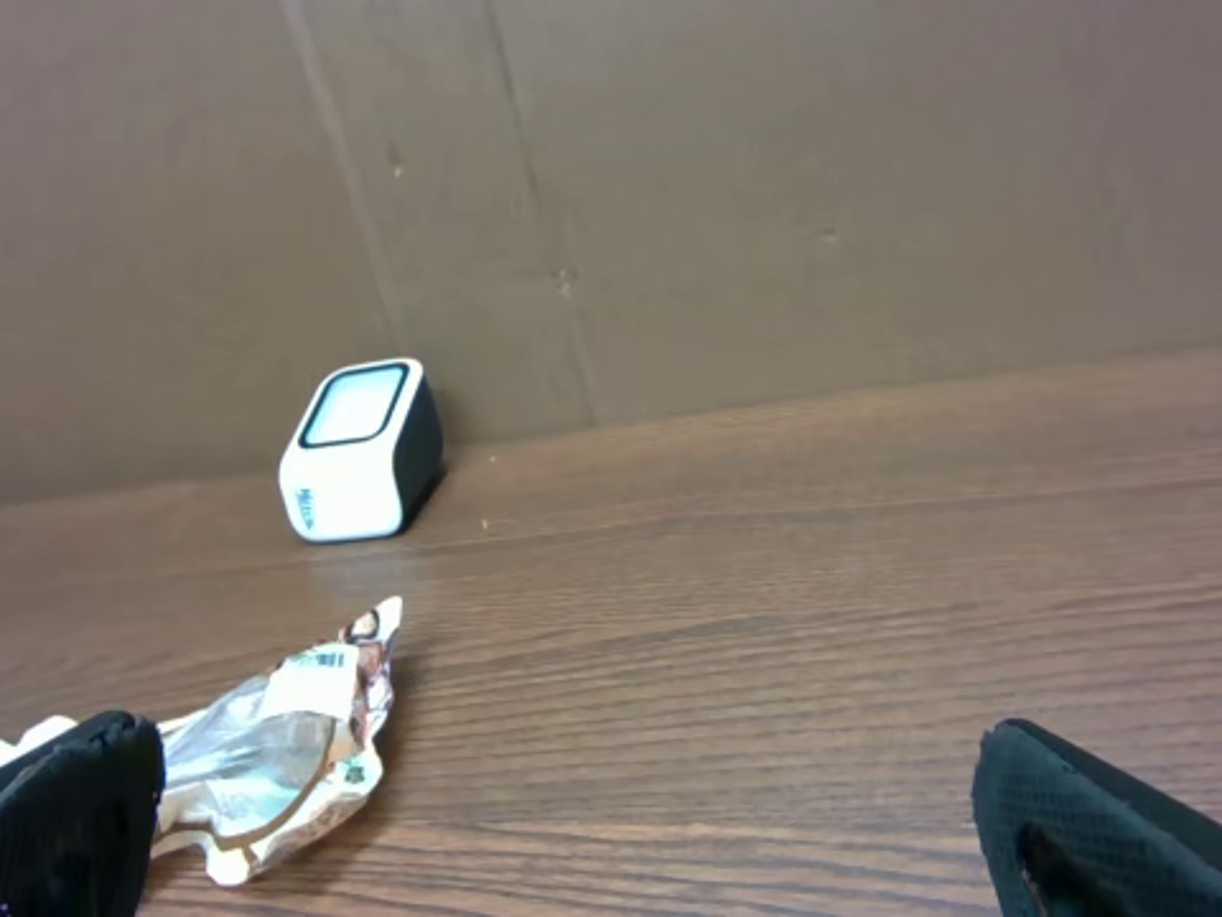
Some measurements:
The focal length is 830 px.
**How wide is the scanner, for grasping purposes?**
about 119mm

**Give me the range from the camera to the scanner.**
about 559mm

